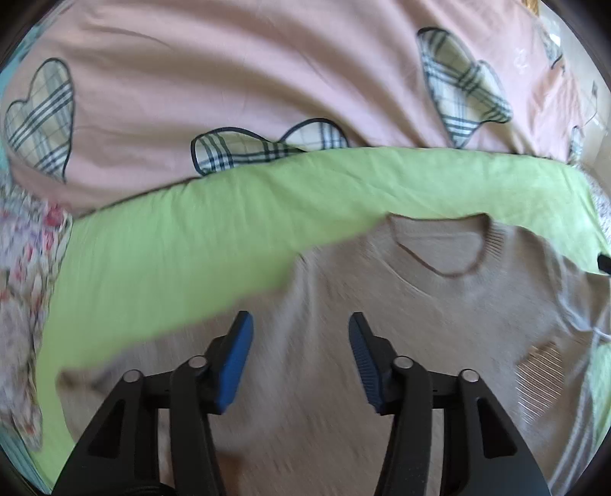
1. Given the surface at <360, 186> and the surface at <202, 85>, return the one closer to the camera.
surface at <202, 85>
2. Compare the surface at <106, 297> with the surface at <449, 123>: which one is closer to the camera?
surface at <106, 297>
3. Please identify which of the surface at <327, 223> and the surface at <397, 317> is nearest the camera.
surface at <397, 317>
4. What's the camera depth reading for the surface at <356, 68> (inches)? Just the number.
7.7
